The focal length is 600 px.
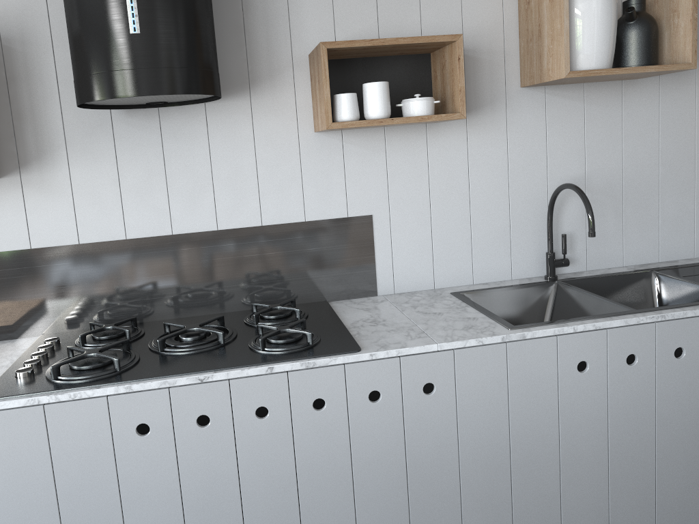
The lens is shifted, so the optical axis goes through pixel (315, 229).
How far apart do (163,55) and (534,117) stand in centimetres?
135

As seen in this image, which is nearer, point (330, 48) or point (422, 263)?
point (330, 48)

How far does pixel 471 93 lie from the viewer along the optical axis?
7.06 ft

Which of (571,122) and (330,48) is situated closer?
(330,48)

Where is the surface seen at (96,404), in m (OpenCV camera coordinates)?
(-0.55, 0.44, 1.52)

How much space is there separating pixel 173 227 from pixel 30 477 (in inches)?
33.8

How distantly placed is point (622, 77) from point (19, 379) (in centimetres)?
212

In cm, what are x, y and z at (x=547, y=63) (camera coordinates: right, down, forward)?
(77, -55, 198)

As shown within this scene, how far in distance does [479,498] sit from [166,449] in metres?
0.89

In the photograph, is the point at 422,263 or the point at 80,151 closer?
the point at 80,151

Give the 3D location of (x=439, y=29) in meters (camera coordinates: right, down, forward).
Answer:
(0.43, -0.70, 2.11)

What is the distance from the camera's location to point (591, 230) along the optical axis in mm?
1946

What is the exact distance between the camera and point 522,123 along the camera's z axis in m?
2.20

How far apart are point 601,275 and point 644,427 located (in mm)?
602

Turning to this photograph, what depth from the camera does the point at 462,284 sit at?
88.1 inches

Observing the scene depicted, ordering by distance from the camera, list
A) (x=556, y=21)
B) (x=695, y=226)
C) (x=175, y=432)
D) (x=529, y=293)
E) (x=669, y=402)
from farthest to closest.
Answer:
(x=695, y=226) → (x=529, y=293) → (x=556, y=21) → (x=669, y=402) → (x=175, y=432)

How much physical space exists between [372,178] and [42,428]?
1278mm

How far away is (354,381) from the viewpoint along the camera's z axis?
1616 millimetres

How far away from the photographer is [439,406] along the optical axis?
1.66m

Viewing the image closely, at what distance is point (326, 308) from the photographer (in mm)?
2060

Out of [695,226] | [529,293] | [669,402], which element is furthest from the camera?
[695,226]

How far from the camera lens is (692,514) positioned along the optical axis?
1837 millimetres

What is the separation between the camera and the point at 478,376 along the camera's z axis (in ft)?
5.48
